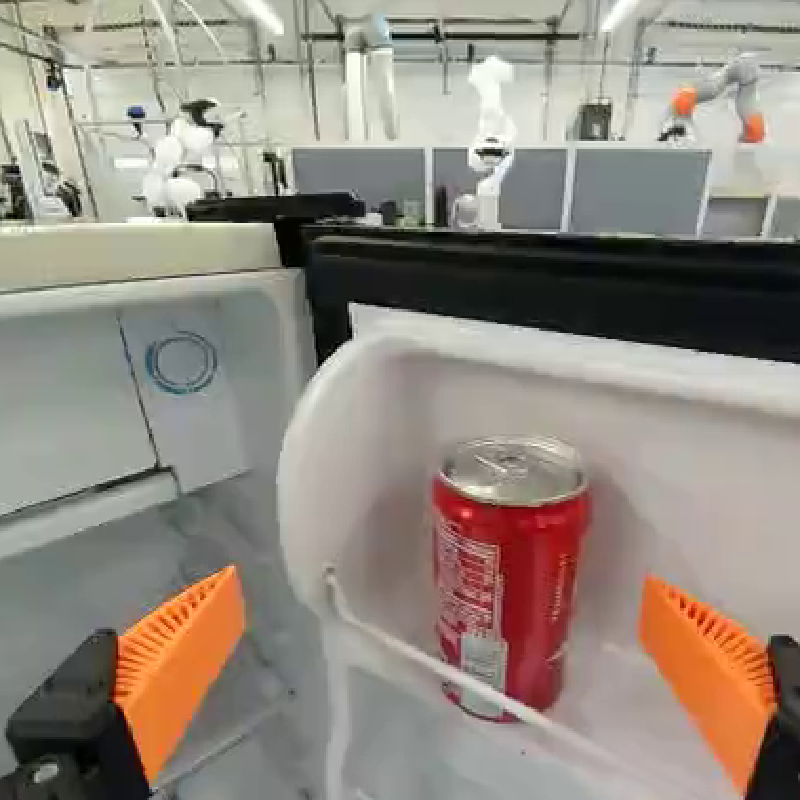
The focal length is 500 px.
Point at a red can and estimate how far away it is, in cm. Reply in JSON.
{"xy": [512, 575], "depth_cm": 16.5}
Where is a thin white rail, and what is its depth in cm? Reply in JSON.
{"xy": [472, 681], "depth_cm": 18.5}
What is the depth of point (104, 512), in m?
0.31
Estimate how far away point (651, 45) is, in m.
6.95
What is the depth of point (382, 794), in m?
0.28
